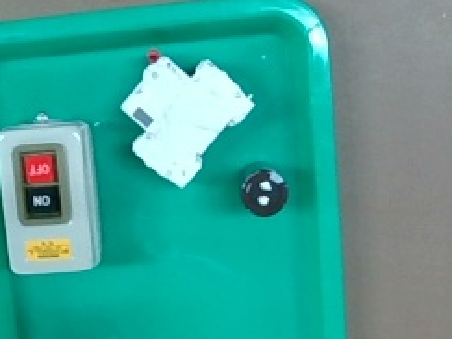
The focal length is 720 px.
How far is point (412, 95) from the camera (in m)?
0.492
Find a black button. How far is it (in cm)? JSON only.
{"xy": [43, 202], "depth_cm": 46.8}
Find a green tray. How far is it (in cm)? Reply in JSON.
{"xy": [221, 299], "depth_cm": 52.8}
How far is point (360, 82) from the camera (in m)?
0.492
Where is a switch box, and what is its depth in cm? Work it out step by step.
Location: (43, 156)
Endpoints: (41, 121), (56, 272)
Apparent size = √((56 - 41)² + (272 - 121)²) = 152 px
True size ≈ 10.0 cm
Depth = focal length × true size / apparent size = 720 × 10.0 / 152 = 47.4 cm
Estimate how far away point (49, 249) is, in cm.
47.5
